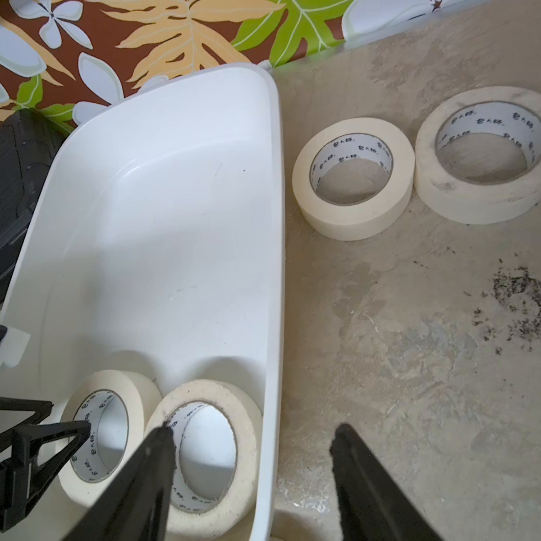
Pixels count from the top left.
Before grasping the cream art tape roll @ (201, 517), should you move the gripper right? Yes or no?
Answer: no
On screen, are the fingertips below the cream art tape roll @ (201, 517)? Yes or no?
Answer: no
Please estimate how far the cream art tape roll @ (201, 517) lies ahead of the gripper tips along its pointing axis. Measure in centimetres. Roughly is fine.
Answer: about 7 centimetres
